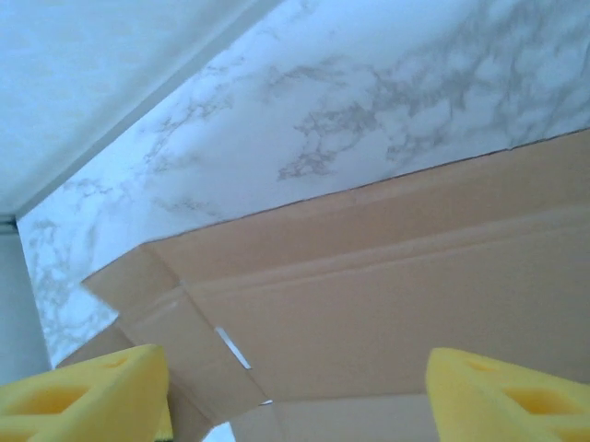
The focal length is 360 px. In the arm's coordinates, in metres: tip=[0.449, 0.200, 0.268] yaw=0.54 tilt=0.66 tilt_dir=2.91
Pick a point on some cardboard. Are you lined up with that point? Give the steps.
Cardboard: at (335, 290)
Where the gripper would land if lowered straight down: (413, 288)
Offset right in the picture ≈ -0.046 m
Offset up in the picture ≈ -0.004 m
Picture right, in the arm's axes = (cos(yaw), sin(yaw)) = (cos(0.54), sin(0.54)) = (0.858, 0.514)
Picture up, in the arm's axes = (-sin(yaw), cos(yaw)) = (-0.514, 0.858)
Move = offset right × picture right + offset up × picture up = -0.046 × (0.858, 0.514) + (-0.004) × (-0.514, 0.858) = (-0.037, -0.027) m
Target = tip + move = (0.449, 0.200) + (-0.037, -0.027) = (0.412, 0.173) m
Length of the move = √((-0.037)² + (-0.027)²) = 0.046 m
Lined up (within 0.02 m)? 0.046 ≥ 0.02, so no
